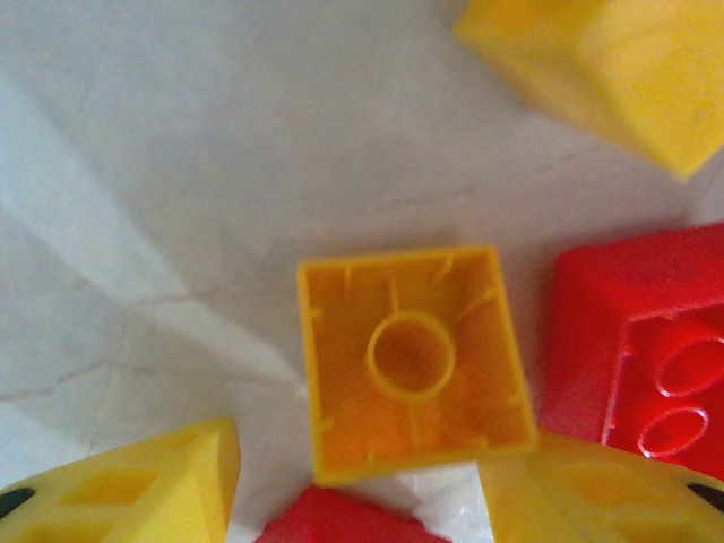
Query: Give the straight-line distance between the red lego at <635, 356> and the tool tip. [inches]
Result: 2.1 in.
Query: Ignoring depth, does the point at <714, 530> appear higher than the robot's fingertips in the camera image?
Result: No.
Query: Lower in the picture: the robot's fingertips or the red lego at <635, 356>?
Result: The robot's fingertips.
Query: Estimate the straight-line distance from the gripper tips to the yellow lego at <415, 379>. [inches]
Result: 1.1 in.
